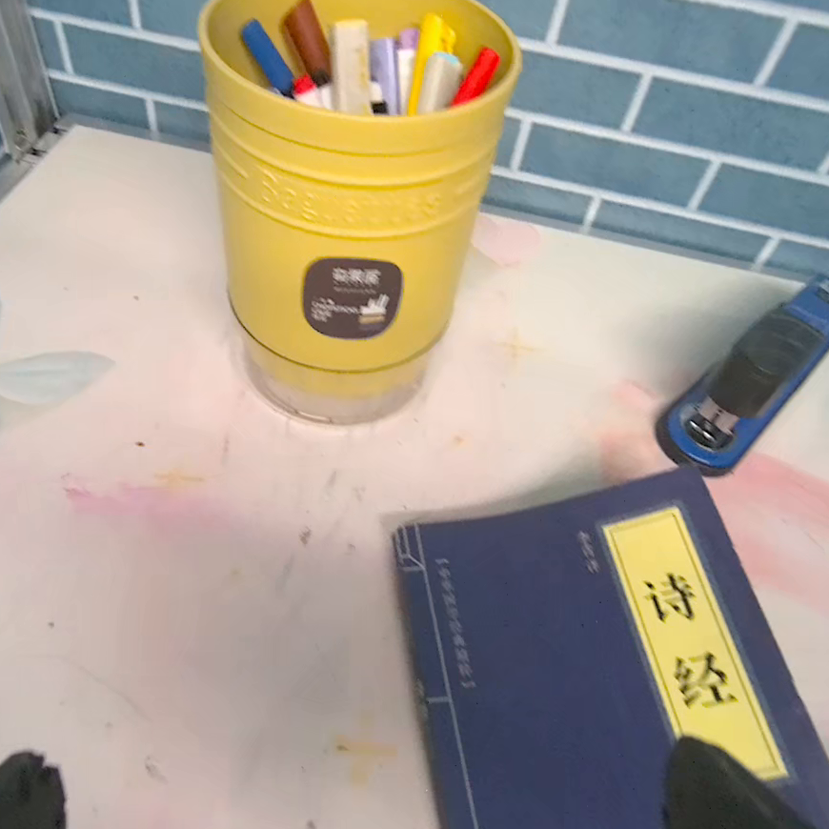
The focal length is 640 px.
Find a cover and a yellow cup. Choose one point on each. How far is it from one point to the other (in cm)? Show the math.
Cover: at (588, 633), depth ≈ 24.9 cm
Yellow cup: at (347, 196), depth ≈ 21.6 cm
Difference across the image ≈ 17.6 cm
Depth difference = 24.9 − 21.6 = 3.3 cm
Total distance = √(difference across the image² + depth difference²) = √(17.6² + 3.3²) = 17.9 cm
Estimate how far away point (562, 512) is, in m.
0.273
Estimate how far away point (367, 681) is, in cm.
24.8
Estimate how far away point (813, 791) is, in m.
0.207
